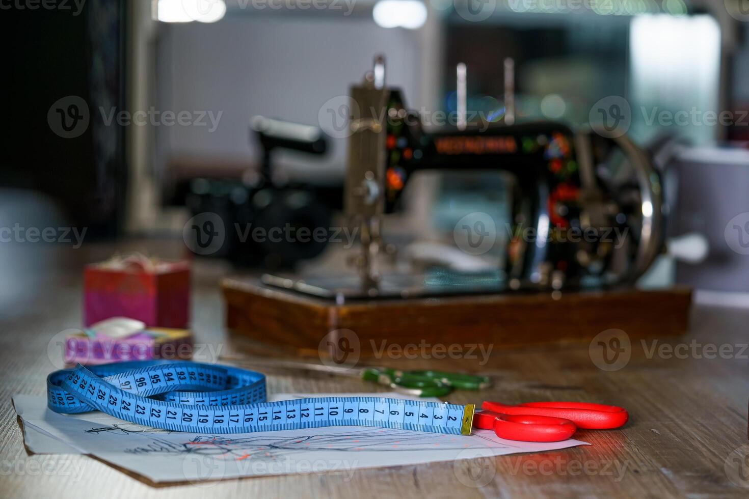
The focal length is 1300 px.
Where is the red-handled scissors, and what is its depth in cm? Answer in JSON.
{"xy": [546, 419], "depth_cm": 89.1}
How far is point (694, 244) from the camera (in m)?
1.502
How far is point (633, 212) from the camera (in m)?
1.323
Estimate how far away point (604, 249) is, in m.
1.320
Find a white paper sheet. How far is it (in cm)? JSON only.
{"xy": [251, 447], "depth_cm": 85.9}
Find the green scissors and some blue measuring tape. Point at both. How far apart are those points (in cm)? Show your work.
Green scissors: pixel (385, 376), depth ~ 103.3 cm
Blue measuring tape: pixel (230, 399), depth ~ 93.9 cm
Gap in the image plane ~ 11.4 cm
Depth gap = 103.3 - 93.9 = 9.4 cm
Straight-line distance = sqrt(gap in the image plane**2 + depth gap**2) = sqrt(11.4**2 + 9.4**2) = 14.8 cm
